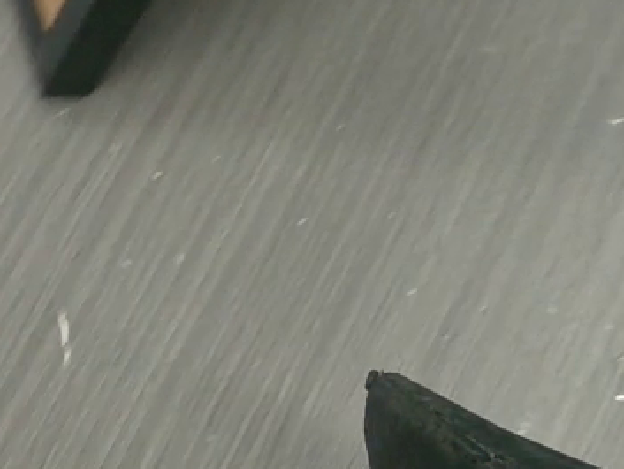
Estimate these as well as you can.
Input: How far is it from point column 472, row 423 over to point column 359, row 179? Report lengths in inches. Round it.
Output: 8
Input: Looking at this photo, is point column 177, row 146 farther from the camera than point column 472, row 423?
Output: Yes.
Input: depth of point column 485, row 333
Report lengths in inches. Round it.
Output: 12
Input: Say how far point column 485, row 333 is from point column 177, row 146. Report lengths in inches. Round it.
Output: 6
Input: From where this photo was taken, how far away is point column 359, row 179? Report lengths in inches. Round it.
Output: 13
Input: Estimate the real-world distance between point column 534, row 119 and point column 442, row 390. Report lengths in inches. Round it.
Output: 4
